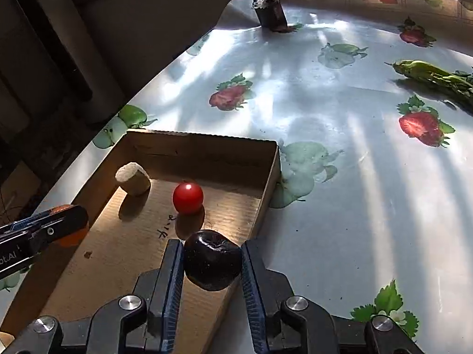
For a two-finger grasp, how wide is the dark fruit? 2.7 cm
